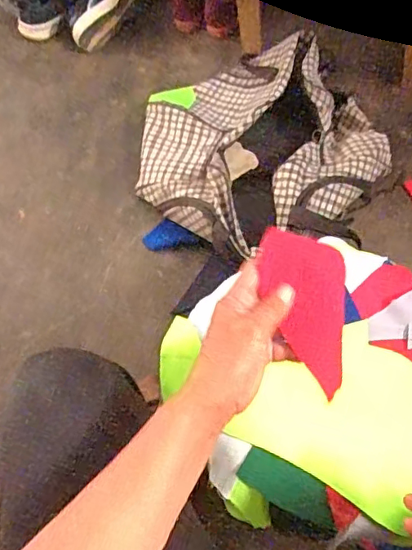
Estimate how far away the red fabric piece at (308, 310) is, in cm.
46.4
